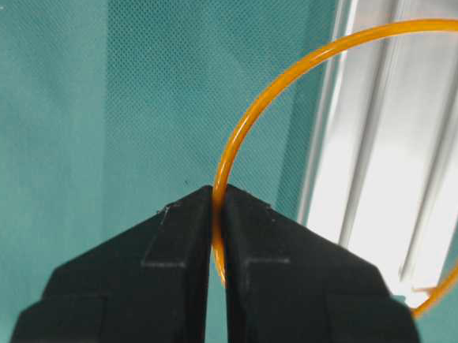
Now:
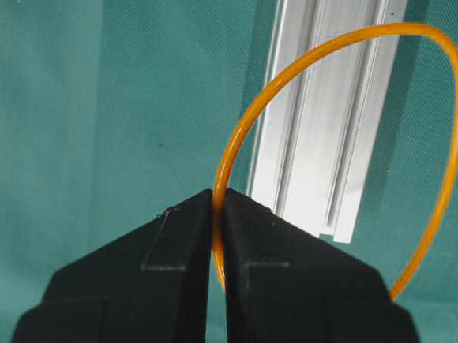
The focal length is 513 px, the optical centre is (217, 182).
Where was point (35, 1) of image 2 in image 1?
[23, 7]
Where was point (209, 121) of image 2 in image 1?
[247, 152]
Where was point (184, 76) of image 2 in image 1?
[214, 97]
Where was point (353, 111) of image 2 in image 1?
[441, 145]
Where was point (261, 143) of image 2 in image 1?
[316, 186]
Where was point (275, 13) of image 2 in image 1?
[334, 13]
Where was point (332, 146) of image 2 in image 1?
[411, 190]
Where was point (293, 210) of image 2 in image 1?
hidden
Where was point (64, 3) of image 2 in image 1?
[59, 8]
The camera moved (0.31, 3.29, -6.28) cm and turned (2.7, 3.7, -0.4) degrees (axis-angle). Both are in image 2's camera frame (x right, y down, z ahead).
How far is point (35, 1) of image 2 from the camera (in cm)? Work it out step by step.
Match in image 1: (23, 7)
Lens distortion: small
Without the rotation = (23, 7) rotated by (-2.7, -3.7, 0.4) degrees = (-11, 28)
Shift in x = -11 - 35 = -46 px
Pixels from centre = -11 - 217 = -228 px
Depth = (focal length * move right - pixels from centre * move ahead) / shift = (513 * 0.31 - (-228) * (-6.28)) / (-46) = (159.03 - 1431.84) / (-46) = -1272.81 / (-46) = 27.7 cm
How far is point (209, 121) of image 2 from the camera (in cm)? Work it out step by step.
Match in image 1: (247, 152)
Lens distortion: small
Without the rotation = (247, 152) rotated by (-2.7, -3.7, 0.4) degrees = (214, 176)
Shift in y = 176 - 121 = 55 px
Pixels from centre = 176 - 182 = -6 px
Depth = (focal length * move down - pixels from centre * move ahead) / shift = (513 * 3.29 - (-6) * (-6.28)) / 55 = (1687.77 - 37.68) / 55 = 1650.09 / 55 = 30.0 cm
